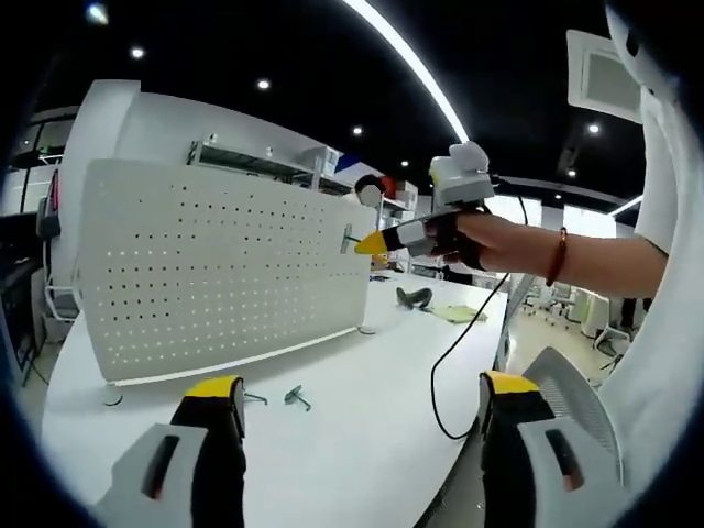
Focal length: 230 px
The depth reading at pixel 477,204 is 23 centimeters.
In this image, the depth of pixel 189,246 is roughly 31 centimeters.
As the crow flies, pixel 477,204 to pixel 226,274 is 40 centimeters.
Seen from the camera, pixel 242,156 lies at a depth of 205 centimeters.
